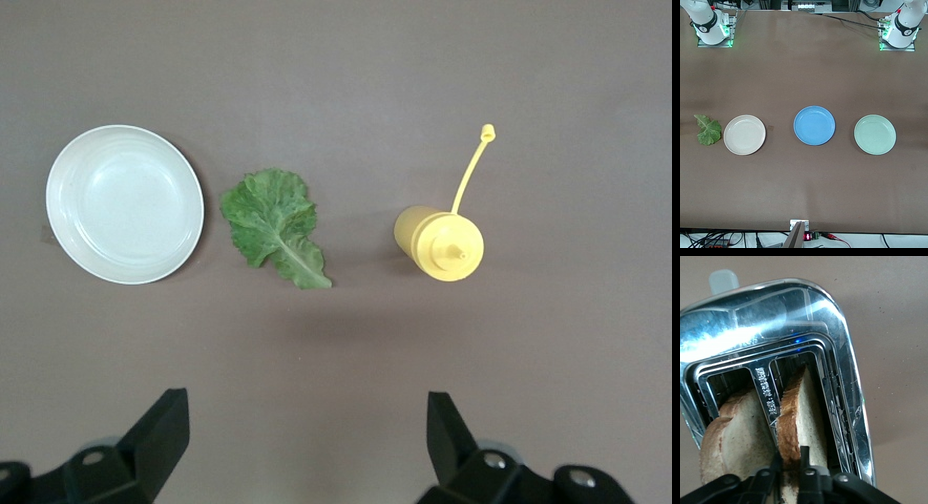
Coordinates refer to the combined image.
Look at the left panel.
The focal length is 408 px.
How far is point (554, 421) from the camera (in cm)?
57.7
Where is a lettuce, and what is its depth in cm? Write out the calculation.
Position in the image: (275, 226)
Edge pixels: (260, 172), (282, 277)
Apparent size = √((282 - 260)² + (277 - 172)²) = 107 px
Real size ≈ 13.9 cm
Depth = focal length × real size / apparent size = 408 × 13.9 / 107 = 53.0 cm
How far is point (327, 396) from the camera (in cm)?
57.4
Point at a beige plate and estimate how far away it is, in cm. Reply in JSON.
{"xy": [124, 204], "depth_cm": 52.5}
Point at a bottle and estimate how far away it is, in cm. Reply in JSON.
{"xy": [441, 243], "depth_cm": 36.2}
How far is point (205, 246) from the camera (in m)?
0.539
